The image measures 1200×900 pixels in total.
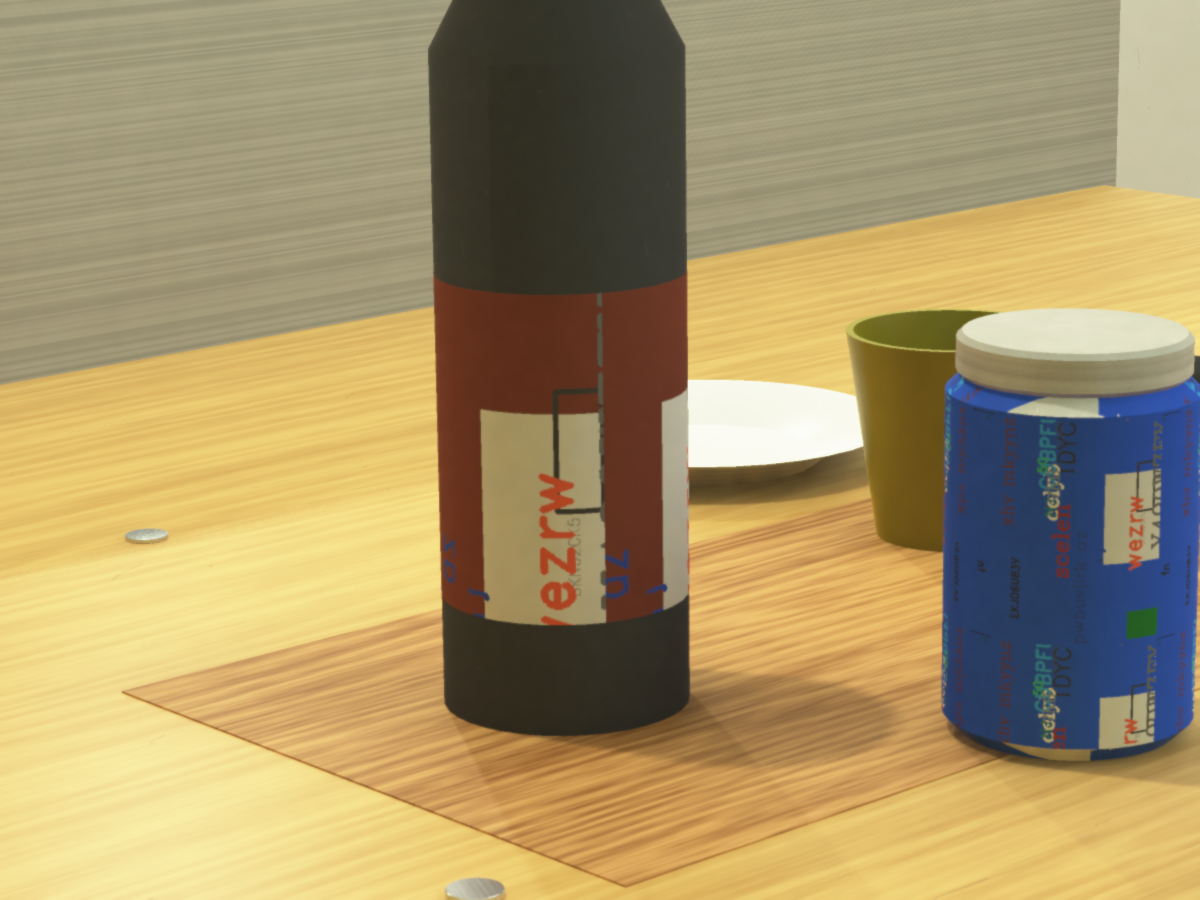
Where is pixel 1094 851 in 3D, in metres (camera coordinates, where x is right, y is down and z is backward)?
(0.154, 0.125, -1.036)

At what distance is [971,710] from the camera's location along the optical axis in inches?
44.34

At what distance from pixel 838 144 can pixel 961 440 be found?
1005 mm

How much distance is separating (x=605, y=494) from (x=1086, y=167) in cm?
119.9

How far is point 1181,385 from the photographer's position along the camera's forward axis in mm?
1105

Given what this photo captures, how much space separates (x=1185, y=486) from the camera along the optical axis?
1.105 m

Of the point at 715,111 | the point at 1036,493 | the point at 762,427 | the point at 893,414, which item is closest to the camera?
the point at 1036,493

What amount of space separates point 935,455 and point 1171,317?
52.0 centimetres

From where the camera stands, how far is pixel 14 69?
5.527 ft

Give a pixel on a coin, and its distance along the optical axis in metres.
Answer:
[146,536], 1.409 metres

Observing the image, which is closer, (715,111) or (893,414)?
(893,414)

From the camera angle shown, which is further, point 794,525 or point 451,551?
point 794,525

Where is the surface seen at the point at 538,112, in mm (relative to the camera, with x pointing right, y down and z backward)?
(-20, -111, -1098)

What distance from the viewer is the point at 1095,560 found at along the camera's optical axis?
1.094 m

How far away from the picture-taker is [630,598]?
45.04 inches

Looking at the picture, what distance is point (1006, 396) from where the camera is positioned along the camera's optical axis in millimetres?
1096

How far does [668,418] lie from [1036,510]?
13.3cm

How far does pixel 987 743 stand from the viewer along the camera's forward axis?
1.128 m
